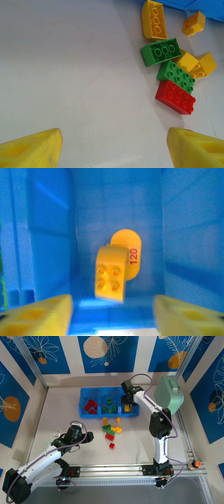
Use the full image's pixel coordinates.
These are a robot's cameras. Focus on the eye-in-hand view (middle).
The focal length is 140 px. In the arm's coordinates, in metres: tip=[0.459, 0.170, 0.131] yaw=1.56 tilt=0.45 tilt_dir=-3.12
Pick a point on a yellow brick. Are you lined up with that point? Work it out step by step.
Yellow brick: pixel (110, 273)
Spot straight below the gripper: (113, 284)
Gap right in the image ≈ -0.004 m
Gap up in the image ≈ 0.011 m
Image right, in the arm's axes = (cos(yaw), sin(yaw)) = (cos(1.56), sin(1.56)) = (0.011, 1.000)
Image up, in the arm's axes = (-sin(yaw), cos(yaw)) = (-1.000, 0.011)
Move = gap right · image right + gap up · image up = -0.004 · (0.011, 1.000) + 0.011 · (-1.000, 0.011) = (-0.011, -0.004) m
New position = tip + move = (0.459, 0.170) + (-0.011, -0.004) = (0.448, 0.166) m
Distance to move = √((-0.011)² + (-0.004)²) = 0.012 m
Lined up (within 0.02 m)? 0.012 < 0.02, so yes
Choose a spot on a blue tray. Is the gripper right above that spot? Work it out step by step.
Blue tray: pixel (182, 238)
Spot straight below the gripper: (113, 284)
Gap right in the image ≈ 0.073 m
Gap up in the image ≈ 0.047 m
Image right, in the arm's axes = (cos(yaw), sin(yaw)) = (cos(1.56), sin(1.56)) = (0.011, 1.000)
Image up, in the arm's axes = (-sin(yaw), cos(yaw)) = (-1.000, 0.011)
Move = gap right · image right + gap up · image up = 0.073 · (0.011, 1.000) + 0.047 · (-1.000, 0.011) = (-0.046, 0.074) m
New position = tip + move = (0.459, 0.170) + (-0.046, 0.074) = (0.413, 0.244) m
Distance to move = √((-0.046)² + 0.074²) = 0.087 m
Lined up (within 0.02 m)? 0.087 ≥ 0.02, so no
